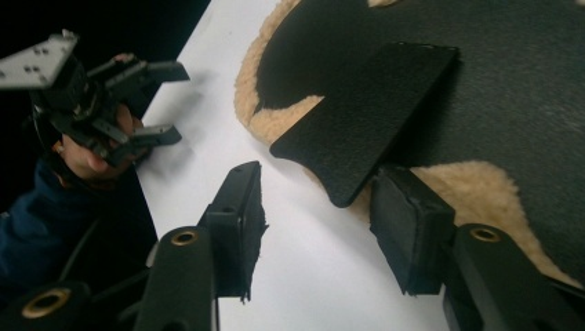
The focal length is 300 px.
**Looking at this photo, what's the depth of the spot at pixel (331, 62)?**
About 6.7 inches.

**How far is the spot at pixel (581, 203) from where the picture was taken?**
About 3.3 inches.

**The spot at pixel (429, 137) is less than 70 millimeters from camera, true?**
No.

